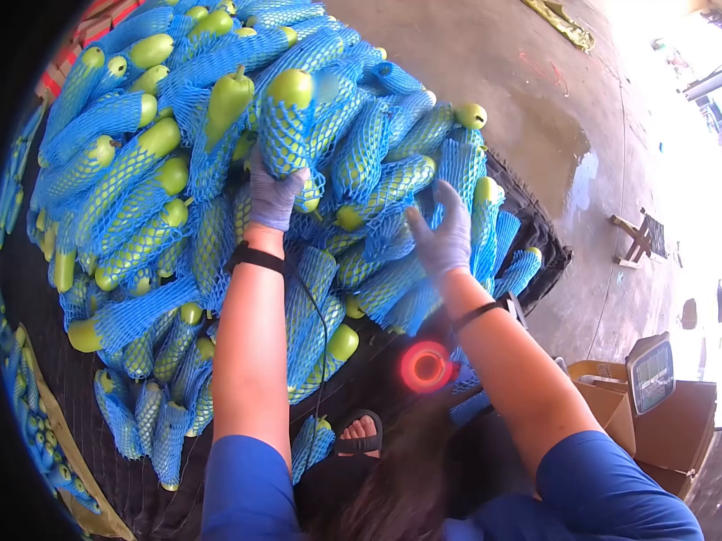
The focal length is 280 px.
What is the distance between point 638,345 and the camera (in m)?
0.409

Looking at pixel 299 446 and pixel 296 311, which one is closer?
pixel 296 311

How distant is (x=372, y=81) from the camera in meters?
0.568

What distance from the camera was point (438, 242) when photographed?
37.2 cm

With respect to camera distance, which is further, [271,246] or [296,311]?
[296,311]

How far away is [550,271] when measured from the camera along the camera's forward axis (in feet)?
2.310

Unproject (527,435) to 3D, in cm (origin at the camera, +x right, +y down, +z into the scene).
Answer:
(18.1, 19.2, 23.1)

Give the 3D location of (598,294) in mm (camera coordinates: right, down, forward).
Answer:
(884, 90, 755)

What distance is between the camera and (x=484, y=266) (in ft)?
1.873

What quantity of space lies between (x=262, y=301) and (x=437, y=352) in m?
0.404

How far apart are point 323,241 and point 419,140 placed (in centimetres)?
30.3

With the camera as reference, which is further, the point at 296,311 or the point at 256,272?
the point at 296,311

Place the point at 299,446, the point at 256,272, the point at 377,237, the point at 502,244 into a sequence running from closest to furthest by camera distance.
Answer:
1. the point at 256,272
2. the point at 377,237
3. the point at 299,446
4. the point at 502,244

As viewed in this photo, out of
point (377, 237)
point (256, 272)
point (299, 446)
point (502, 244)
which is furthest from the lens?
point (502, 244)

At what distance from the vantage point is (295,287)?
1.558ft

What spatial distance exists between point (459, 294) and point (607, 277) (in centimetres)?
91.9

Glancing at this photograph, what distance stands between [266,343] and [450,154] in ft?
1.607

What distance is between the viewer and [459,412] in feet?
1.910

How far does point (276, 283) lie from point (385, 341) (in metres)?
0.334

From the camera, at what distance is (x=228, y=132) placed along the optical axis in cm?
32.1

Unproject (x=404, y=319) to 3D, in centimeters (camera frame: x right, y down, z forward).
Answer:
(8.7, 10.1, 55.3)

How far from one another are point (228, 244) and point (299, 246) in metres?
0.151

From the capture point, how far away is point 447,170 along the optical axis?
520mm
